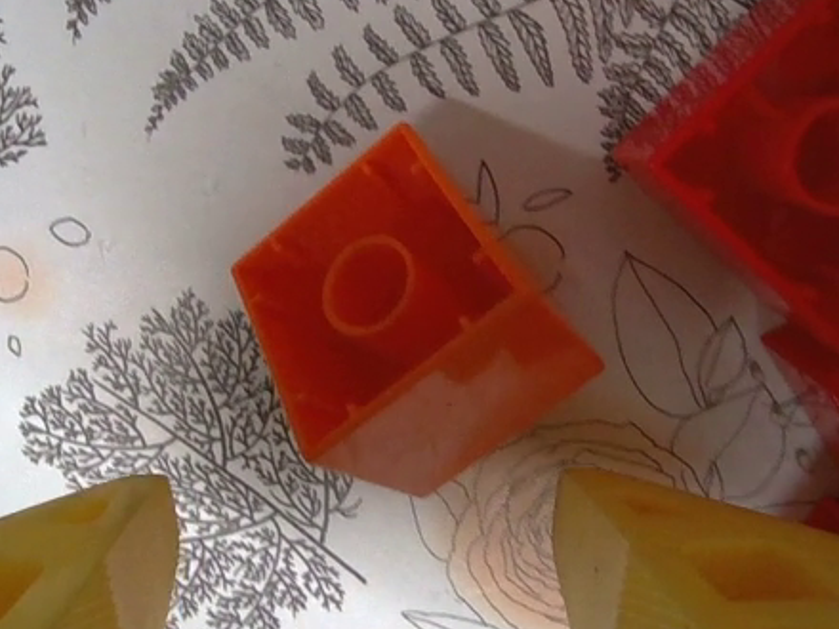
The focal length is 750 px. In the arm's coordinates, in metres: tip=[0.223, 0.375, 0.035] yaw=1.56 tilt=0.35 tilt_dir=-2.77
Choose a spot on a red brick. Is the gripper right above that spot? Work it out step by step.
Red brick: at (818, 140)
Spot straight below the gripper: (368, 496)
Offset right in the picture ≈ 0.056 m
Offset up in the picture ≈ 0.045 m
Picture right, in the arm's axes = (cos(yaw), sin(yaw)) = (cos(1.56), sin(1.56)) = (0.011, 1.000)
Picture up, in the arm's axes = (-sin(yaw), cos(yaw)) = (-1.000, 0.011)
Move = offset right × picture right + offset up × picture up = 0.056 × (0.011, 1.000) + 0.045 × (-1.000, 0.011) = (-0.044, 0.056) m
New position = tip + move = (0.223, 0.375) + (-0.044, 0.056) = (0.179, 0.431) m
Length of the move = √((-0.044)² + 0.056²) = 0.071 m
Lined up (within 0.02 m)? 0.071 ≥ 0.02, so no
